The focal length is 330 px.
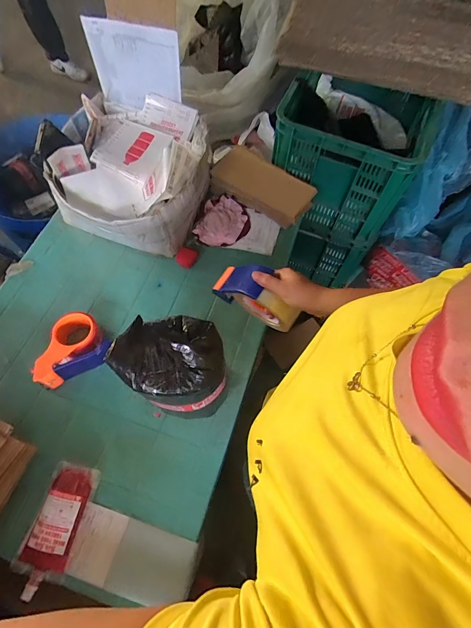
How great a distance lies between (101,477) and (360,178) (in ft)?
2.915

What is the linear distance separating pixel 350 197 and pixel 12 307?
0.895 metres

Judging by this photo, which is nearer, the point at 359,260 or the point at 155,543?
the point at 155,543

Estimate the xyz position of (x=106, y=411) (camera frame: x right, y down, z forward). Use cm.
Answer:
(-25.7, 19.5, 66.3)

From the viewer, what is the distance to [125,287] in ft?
2.656

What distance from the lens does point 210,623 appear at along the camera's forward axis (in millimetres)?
147

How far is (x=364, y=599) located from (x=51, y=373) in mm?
654

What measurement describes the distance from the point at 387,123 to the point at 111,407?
1.257 metres

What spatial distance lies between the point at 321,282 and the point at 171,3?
0.930 metres

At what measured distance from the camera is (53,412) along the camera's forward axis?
0.659 metres

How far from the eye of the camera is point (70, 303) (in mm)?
789

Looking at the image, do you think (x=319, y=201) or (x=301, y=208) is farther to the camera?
(x=319, y=201)

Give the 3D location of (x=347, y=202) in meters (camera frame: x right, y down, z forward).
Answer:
(0.314, -0.312, 0.932)

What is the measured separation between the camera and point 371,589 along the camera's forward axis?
131 mm

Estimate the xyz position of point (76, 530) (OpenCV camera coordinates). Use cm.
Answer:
(-27.1, 36.9, 56.6)

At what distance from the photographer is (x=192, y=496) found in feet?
2.002

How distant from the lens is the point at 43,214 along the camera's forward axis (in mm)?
1327

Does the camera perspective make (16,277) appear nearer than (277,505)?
No

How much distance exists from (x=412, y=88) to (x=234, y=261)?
26.23 inches

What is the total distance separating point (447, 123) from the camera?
1.030 metres

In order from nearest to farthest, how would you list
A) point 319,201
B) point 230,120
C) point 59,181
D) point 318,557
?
point 318,557 < point 59,181 < point 319,201 < point 230,120

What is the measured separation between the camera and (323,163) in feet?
2.843

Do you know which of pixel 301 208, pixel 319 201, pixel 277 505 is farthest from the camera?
pixel 319 201
